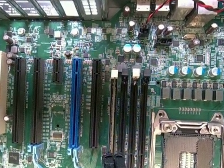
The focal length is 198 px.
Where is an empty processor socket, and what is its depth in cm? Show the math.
Position in the image: (188, 158)
Endpoints: (163, 160), (211, 162)
Apparent size = sqrt((211 - 163)^2 + (162 - 160)^2) = 48 px
Physical size: about 4.7 cm
Depth = focal length * physical size / apparent size = 198 * 4.7 / 48 = 19.4 cm
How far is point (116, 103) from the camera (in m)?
0.20
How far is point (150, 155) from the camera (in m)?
0.20
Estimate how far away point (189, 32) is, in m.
0.20
